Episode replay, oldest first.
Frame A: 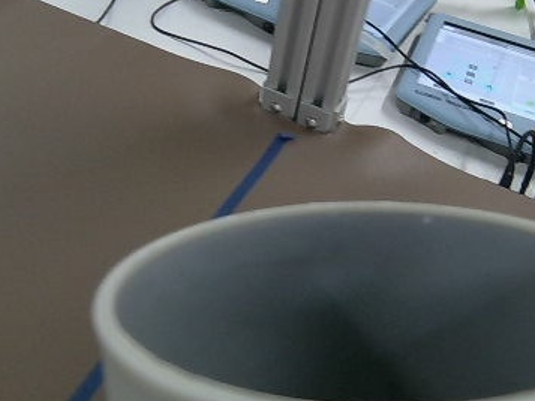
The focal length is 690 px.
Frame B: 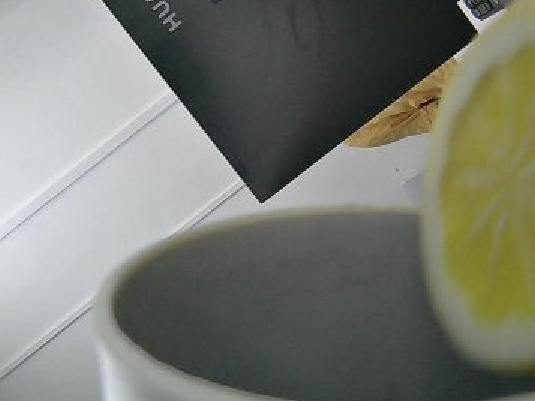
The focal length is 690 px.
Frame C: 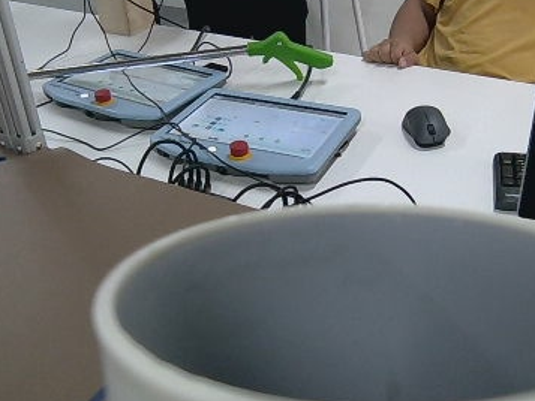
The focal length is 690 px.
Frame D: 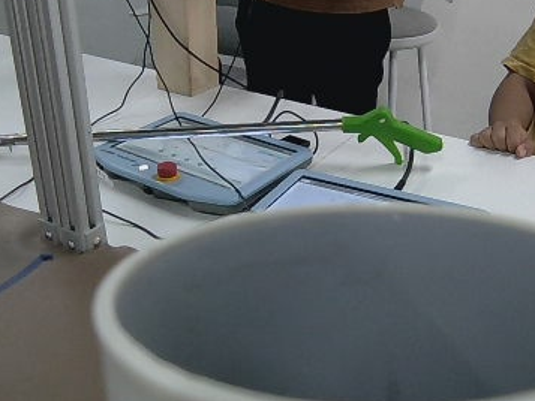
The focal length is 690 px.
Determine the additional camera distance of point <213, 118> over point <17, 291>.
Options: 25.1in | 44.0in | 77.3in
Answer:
25.1in
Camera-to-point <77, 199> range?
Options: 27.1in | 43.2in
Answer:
27.1in
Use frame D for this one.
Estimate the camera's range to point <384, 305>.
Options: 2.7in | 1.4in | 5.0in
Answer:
5.0in
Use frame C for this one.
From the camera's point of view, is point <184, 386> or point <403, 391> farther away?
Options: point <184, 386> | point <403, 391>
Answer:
point <403, 391>
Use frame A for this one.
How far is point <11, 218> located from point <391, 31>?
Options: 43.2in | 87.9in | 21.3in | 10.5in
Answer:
21.3in
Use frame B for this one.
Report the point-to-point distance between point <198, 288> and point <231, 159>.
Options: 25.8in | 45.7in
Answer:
25.8in
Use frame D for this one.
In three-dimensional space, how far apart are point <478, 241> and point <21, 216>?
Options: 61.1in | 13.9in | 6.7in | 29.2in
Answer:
29.2in
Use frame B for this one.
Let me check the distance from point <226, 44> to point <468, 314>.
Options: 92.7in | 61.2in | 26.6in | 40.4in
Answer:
26.6in
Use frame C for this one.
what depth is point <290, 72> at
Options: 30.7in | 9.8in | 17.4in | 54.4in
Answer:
54.4in
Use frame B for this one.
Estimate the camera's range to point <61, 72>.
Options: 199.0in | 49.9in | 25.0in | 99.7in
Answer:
99.7in
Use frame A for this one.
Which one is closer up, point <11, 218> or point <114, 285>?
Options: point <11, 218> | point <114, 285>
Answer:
point <114, 285>
